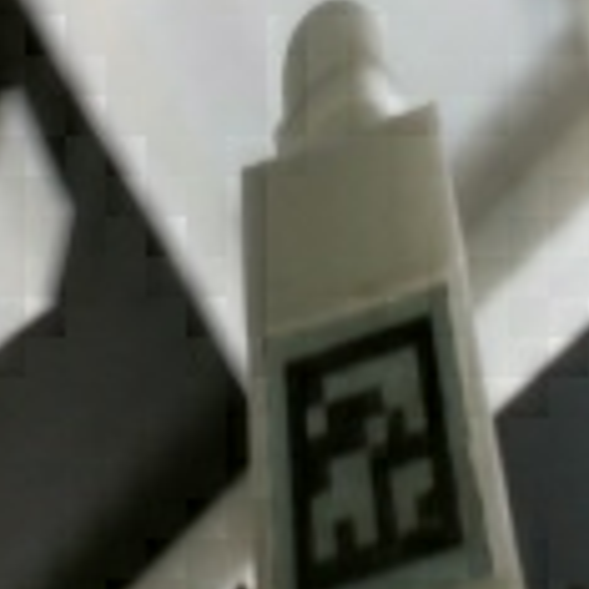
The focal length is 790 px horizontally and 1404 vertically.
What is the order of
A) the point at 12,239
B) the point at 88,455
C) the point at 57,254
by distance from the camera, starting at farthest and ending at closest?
1. the point at 88,455
2. the point at 57,254
3. the point at 12,239

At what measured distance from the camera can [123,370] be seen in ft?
0.985

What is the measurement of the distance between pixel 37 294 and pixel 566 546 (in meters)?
0.233

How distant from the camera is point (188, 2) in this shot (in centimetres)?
25.2

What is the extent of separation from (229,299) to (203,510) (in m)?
0.085

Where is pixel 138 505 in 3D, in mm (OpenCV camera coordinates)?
(-62, 47, 324)

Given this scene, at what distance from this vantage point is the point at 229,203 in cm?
26.7

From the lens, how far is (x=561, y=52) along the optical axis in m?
0.263

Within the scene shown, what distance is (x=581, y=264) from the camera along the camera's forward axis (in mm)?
263

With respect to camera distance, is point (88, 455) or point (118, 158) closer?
point (118, 158)

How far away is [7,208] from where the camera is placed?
0.809ft

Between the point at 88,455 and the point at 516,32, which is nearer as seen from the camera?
the point at 516,32

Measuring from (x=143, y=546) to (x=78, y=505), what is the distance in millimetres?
28

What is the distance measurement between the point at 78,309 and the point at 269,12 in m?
0.094

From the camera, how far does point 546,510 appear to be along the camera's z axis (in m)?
0.344

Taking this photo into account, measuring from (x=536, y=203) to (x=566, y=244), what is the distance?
15mm

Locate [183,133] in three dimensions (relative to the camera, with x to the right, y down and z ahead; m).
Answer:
(-0.036, -0.030, 0.262)

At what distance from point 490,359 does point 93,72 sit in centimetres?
14.3

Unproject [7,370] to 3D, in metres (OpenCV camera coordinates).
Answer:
(-0.103, 0.015, 0.297)

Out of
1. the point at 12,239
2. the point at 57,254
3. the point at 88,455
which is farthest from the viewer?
the point at 88,455

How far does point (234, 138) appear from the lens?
0.887ft

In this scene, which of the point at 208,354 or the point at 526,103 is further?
the point at 208,354

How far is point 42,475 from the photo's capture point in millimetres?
315
